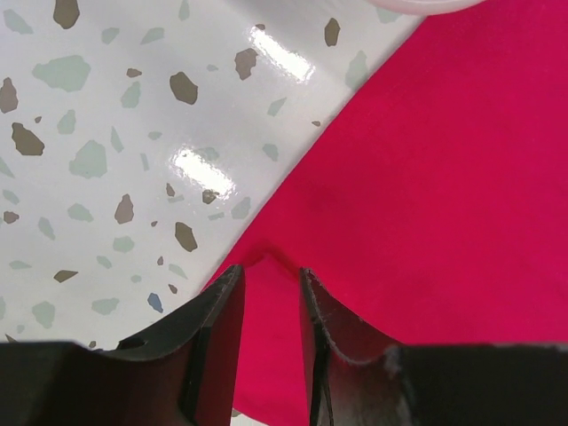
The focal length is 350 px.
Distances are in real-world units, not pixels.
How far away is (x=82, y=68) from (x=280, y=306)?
19.1 centimetres

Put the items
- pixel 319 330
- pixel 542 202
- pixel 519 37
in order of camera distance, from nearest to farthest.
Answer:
pixel 319 330, pixel 519 37, pixel 542 202

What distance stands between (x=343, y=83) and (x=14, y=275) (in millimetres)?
257

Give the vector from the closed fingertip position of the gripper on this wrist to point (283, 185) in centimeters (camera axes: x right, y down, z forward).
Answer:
(0.4, -4.3, 6.5)

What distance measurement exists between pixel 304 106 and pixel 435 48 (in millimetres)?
77

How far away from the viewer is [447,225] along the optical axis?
0.215 metres

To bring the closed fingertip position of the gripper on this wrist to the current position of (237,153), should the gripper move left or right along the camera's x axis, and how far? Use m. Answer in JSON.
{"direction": "left", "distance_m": 0.024}

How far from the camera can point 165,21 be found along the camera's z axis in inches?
7.50

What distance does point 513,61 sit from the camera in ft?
0.615

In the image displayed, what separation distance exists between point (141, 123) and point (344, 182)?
0.419 ft

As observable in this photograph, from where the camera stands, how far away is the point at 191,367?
6.6 centimetres

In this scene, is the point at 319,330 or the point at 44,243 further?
the point at 44,243

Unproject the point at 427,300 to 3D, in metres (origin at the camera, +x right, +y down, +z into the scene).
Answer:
(0.092, 0.057, 0.231)

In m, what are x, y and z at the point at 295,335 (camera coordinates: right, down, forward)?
(0.004, 0.084, 0.243)

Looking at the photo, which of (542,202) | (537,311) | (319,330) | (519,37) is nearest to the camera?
(319,330)

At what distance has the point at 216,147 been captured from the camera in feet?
0.686

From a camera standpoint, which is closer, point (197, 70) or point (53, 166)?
point (197, 70)

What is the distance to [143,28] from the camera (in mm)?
192

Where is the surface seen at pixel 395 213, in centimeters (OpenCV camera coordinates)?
(6.6, -0.2, 21.5)

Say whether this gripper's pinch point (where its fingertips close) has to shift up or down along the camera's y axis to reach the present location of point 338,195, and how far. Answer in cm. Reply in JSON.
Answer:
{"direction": "up", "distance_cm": 3.7}

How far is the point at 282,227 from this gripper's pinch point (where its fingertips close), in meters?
0.075

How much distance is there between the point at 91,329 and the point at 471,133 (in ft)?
0.944

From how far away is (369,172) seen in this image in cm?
20.8

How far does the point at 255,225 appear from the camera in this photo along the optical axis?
222 mm

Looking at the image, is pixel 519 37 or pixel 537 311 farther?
pixel 537 311

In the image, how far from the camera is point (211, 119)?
20.5 cm

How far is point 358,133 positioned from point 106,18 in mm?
156
